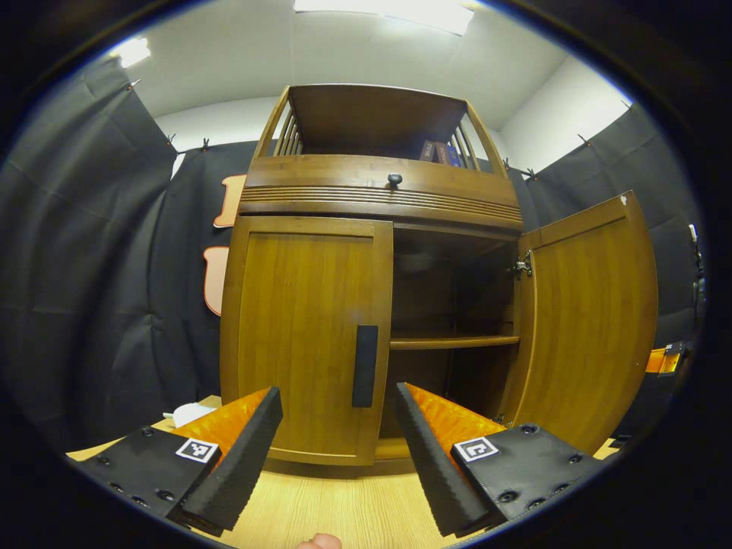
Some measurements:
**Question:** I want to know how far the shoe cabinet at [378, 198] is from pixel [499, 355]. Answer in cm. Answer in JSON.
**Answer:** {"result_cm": 45.0}

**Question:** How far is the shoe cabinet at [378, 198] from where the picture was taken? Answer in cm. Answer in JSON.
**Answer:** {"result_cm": 41.8}

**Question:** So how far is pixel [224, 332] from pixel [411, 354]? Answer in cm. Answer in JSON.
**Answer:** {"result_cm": 57.9}

